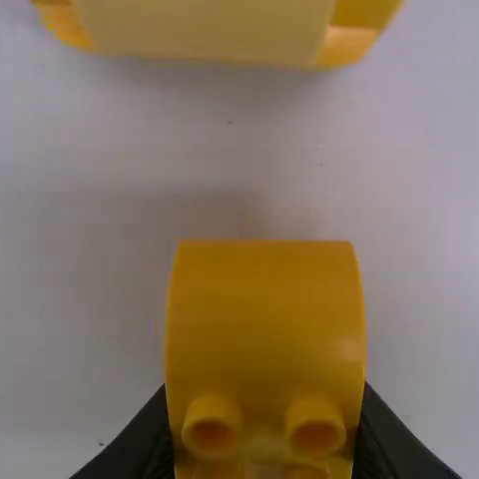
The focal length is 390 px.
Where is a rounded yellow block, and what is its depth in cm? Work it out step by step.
Position in the image: (264, 320)
Edge pixels: (165, 359), (365, 359)
Apparent span = 365 - 165 = 200 px
True span ~ 3.4 cm
Distance = focal length * true span / apparent span = 390 * 3.4 / 200 = 6.6 cm
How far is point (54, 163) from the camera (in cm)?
8.4
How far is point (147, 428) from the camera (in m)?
0.06
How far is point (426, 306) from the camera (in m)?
0.10
